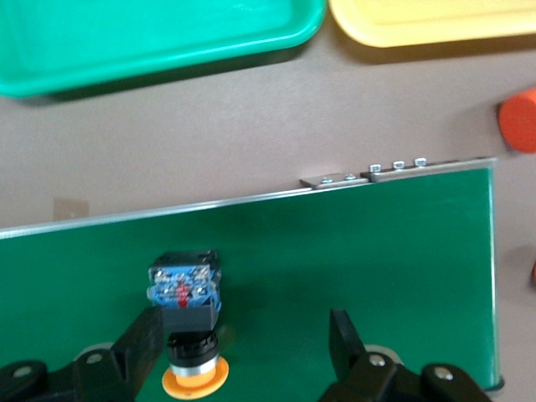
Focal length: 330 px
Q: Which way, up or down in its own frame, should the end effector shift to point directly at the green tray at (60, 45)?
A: up
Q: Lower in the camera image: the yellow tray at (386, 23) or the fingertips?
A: the fingertips
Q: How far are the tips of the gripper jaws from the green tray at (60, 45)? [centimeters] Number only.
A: 24.8
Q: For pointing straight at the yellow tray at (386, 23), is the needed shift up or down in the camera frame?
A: up
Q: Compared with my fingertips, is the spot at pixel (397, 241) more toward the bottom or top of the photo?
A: top
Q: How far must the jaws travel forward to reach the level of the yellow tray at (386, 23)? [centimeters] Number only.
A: 10.2
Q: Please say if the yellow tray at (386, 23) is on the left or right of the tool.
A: right
